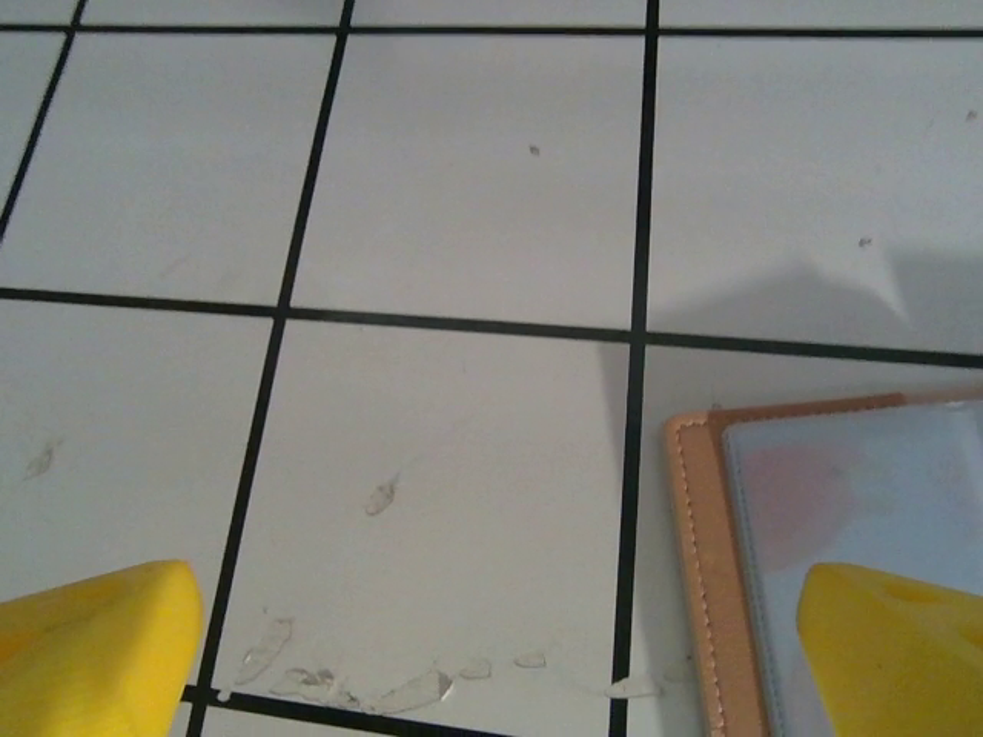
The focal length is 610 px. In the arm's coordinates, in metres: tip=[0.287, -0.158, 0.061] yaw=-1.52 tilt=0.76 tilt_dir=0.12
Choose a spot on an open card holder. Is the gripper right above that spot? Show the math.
Open card holder: pixel (701, 567)
Going straight down, the gripper lands at: (511, 579)
Error right in the picture: about 0.044 m
Error up in the picture: about 0.003 m
Picture right, in the arm's axes = (cos(yaw), sin(yaw)) = (cos(-1.52), sin(-1.52)) = (0.051, -0.999)
Picture up, in the arm's axes = (-sin(yaw), cos(yaw)) = (0.999, 0.051)
Move = error right * picture right + error up * picture up = 0.044 * (0.051, -0.999) + 0.003 * (0.999, 0.051) = (0.005, -0.044) m
Goal = tip + move = (0.287, -0.158) + (0.005, -0.044) = (0.292, -0.202) m
Length of the move = sqrt(0.005^2 + (-0.044)^2) = 0.044 m
Lined up (within 0.02 m)? 0.044 >= 0.02, so no
